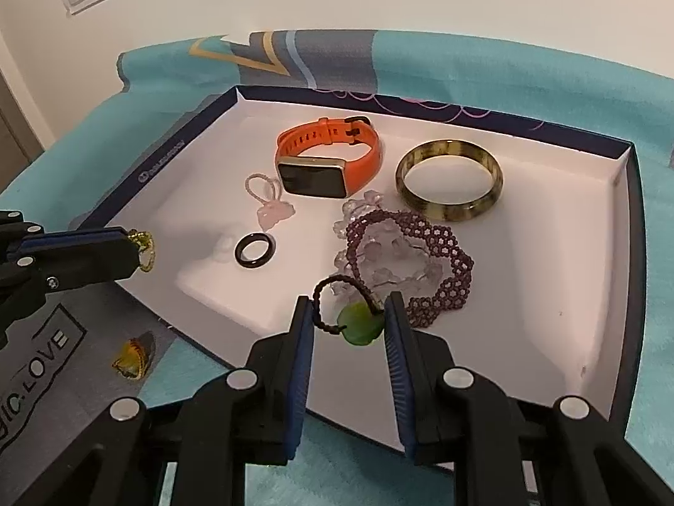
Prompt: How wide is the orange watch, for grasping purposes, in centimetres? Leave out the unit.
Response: 6.3

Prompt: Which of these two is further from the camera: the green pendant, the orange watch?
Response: orange watch

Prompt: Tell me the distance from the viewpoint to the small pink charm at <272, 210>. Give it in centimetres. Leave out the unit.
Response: 22.7

